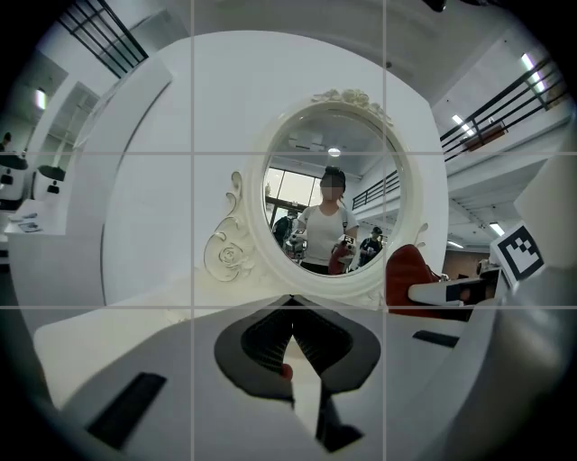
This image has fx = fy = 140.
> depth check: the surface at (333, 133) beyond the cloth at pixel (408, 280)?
Yes
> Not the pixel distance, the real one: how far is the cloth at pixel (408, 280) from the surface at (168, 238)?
Approximately 615 millimetres
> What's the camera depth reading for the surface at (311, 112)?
Approximately 378 millimetres
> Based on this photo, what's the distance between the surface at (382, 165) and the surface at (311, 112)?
Approximately 300 millimetres
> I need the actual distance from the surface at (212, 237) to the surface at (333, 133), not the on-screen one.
Approximately 512 millimetres
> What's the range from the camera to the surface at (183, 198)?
Approximately 370 millimetres
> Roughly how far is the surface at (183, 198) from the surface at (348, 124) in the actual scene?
Approximately 618 millimetres
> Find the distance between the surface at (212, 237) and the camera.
Approximately 345 millimetres
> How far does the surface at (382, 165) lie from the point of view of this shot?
Approximately 388 millimetres
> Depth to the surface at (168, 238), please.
Approximately 365 millimetres
